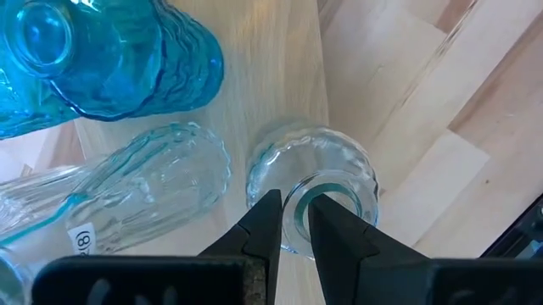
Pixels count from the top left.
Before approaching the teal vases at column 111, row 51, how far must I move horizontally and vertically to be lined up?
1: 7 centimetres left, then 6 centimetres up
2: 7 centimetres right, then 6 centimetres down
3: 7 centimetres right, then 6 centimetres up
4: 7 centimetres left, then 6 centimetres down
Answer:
1
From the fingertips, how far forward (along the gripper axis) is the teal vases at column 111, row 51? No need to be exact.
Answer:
1 centimetre
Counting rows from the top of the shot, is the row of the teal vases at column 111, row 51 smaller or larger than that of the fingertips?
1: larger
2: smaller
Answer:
2
